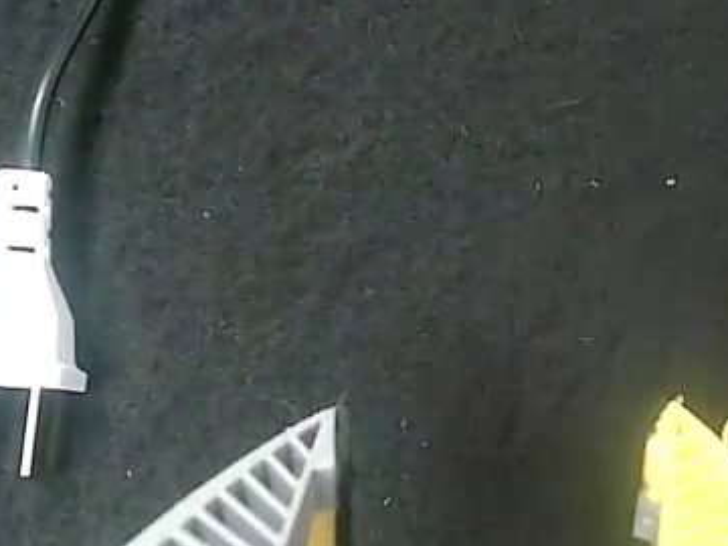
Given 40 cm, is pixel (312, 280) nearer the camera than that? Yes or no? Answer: Yes
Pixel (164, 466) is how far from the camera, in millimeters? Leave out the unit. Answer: 164
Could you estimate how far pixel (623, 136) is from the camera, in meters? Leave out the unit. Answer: 0.179
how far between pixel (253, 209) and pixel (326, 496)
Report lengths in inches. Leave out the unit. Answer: 3.1
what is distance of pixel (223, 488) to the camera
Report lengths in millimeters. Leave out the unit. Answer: 105
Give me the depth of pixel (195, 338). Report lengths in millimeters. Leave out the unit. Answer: 170
